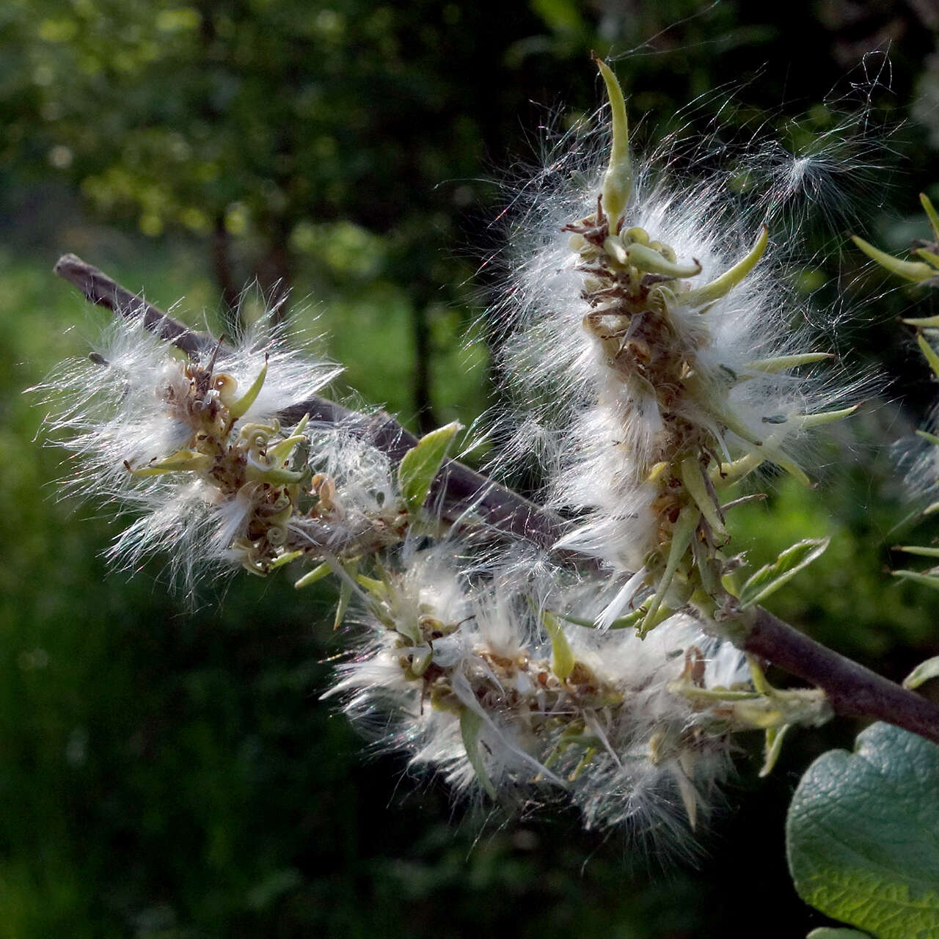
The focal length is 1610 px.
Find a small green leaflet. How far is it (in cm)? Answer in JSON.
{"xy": [780, 570], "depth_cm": 16.6}
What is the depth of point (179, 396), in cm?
15.4
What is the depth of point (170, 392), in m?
0.154
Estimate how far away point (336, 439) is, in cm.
17.6
